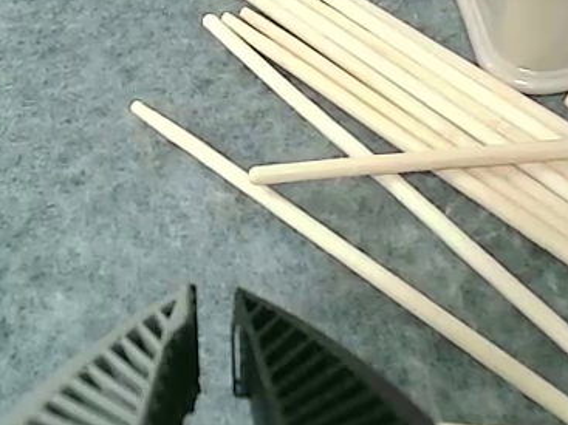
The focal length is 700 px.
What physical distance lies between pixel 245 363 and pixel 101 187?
0.353 feet

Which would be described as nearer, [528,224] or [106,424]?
[106,424]

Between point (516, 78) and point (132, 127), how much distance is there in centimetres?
11.9

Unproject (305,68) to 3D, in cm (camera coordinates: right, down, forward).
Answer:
(0.7, -4.6, 22.2)

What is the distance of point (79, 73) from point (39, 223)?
5.6cm

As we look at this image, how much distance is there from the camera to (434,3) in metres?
0.232

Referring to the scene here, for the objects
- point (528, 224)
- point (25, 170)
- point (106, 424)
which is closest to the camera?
point (106, 424)

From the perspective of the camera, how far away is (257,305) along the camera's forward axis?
0.404 feet

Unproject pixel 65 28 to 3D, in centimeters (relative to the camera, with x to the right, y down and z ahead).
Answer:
(-7.6, -6.4, 24.1)

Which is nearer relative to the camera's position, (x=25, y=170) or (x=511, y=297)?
(x=511, y=297)

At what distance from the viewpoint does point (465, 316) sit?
17.8 cm

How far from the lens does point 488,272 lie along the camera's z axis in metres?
0.180

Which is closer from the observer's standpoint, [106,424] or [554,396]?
[106,424]

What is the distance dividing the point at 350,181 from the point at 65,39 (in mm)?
114

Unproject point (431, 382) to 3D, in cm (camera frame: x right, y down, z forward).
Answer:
(3.5, 4.1, 17.1)

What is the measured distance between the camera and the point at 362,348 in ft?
0.581

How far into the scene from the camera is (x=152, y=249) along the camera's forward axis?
0.196 m

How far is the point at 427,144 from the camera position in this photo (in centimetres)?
20.2

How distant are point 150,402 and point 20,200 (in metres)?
0.131

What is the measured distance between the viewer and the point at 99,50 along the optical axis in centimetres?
23.5

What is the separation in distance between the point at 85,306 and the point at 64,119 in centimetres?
6.6

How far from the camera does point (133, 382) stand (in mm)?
99

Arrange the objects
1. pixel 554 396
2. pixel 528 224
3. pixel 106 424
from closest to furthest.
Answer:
1. pixel 106 424
2. pixel 554 396
3. pixel 528 224
